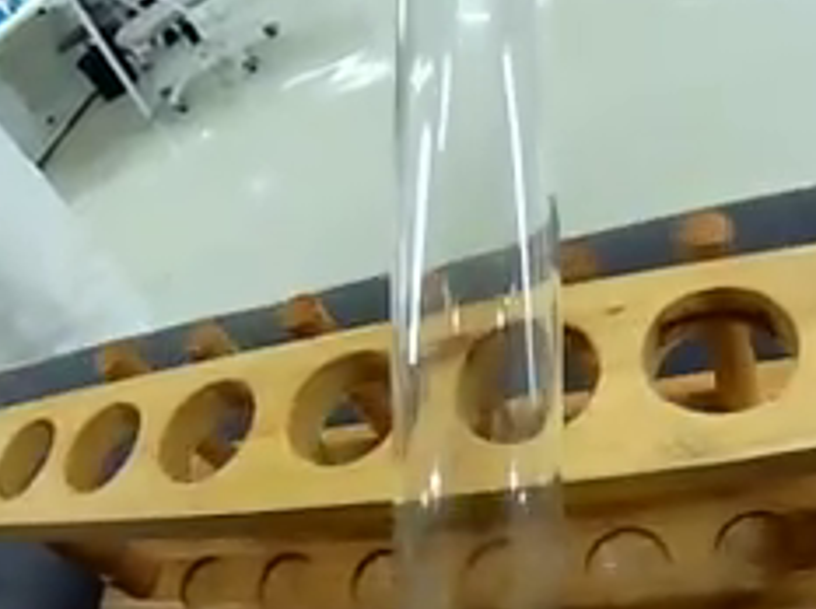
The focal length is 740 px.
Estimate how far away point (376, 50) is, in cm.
235.0
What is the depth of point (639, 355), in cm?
10.4
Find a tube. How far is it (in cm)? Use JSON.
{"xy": [471, 271], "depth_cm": 10.2}
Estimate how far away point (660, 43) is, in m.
1.862
